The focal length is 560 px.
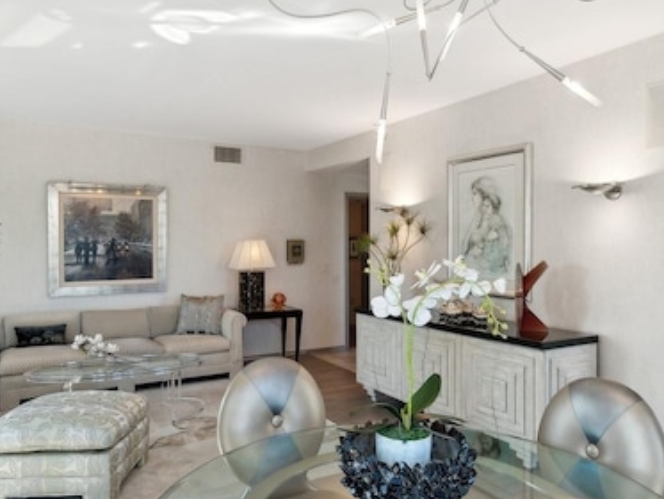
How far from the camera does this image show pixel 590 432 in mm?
2158

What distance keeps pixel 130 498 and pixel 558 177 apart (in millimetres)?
3583

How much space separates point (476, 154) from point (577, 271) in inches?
54.5

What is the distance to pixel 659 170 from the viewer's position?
3.41 m

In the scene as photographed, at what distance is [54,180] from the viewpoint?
613cm

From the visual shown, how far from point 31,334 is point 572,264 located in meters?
5.04

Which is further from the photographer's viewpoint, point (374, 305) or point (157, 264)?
point (157, 264)

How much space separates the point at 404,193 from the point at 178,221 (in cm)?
283

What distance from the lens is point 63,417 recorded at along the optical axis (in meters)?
3.37

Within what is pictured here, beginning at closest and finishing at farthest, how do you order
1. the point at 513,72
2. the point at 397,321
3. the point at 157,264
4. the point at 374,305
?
1. the point at 374,305
2. the point at 513,72
3. the point at 397,321
4. the point at 157,264

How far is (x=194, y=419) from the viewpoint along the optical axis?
484 cm

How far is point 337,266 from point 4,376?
4.29 m

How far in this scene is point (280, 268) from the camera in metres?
7.48

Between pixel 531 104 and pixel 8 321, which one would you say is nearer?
pixel 531 104

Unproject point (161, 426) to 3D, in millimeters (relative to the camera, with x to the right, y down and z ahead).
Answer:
(-1417, 1474, 4690)

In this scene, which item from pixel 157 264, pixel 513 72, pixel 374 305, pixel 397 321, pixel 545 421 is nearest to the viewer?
pixel 374 305

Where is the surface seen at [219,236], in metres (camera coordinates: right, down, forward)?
(-1.40, -0.17, 7.08)

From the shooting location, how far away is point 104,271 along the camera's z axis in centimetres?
639

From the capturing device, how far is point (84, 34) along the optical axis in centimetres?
347

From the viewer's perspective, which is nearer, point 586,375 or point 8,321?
point 586,375

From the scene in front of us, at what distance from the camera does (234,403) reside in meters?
2.53

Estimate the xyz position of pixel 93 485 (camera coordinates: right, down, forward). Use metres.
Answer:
(-1.37, 1.36, 3.24)

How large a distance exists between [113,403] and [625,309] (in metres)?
3.42
